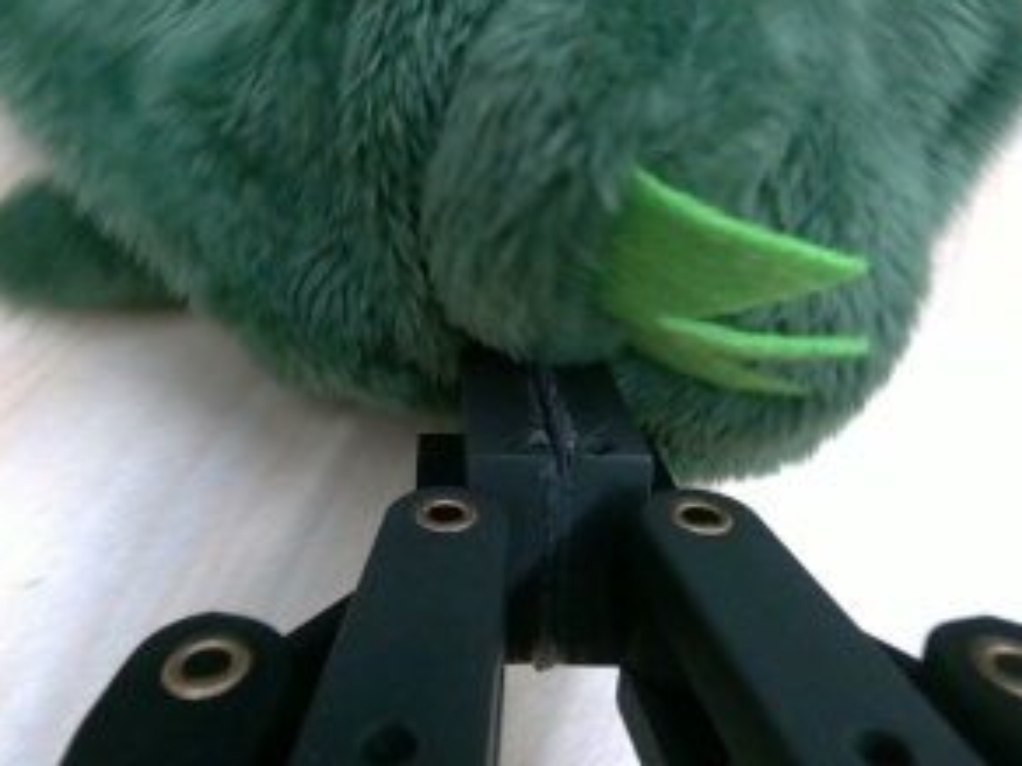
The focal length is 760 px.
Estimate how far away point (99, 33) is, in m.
0.090
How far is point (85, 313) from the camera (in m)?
0.123
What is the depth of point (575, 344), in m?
0.087
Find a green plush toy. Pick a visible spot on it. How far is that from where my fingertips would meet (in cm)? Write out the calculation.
Where the fingertips would meet: at (523, 397), depth ≈ 11.4 cm
Green plush toy: at (547, 145), depth ≈ 8.5 cm
Ahead = object depth - fingertip depth = 8.5 - 11.4 = -2.9 cm
Right of the fingertips ≈ 0.0 cm
Down from the fingertips ≈ -3.0 cm
Distance = √(ahead² + right² + down²) = √((-2.9)² + 0.0² + (-3.0)²) = 4.2 cm
